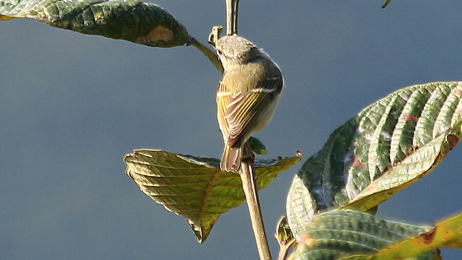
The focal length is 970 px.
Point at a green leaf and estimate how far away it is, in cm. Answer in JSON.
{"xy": [385, 147], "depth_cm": 55.6}
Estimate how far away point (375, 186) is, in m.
0.535
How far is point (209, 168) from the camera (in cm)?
56.8
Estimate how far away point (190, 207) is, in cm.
59.5
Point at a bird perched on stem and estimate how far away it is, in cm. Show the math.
Location: (244, 95)
Endpoints: (237, 171), (249, 41)
Span in the image = sqrt((249 - 237)^2 + (171 - 41)^2) = 131 px
Physical span ≈ 9.3 cm
Distance from the camera = focal length * physical span / span in the image = 970 * 9.3 / 131 = 68.9 cm
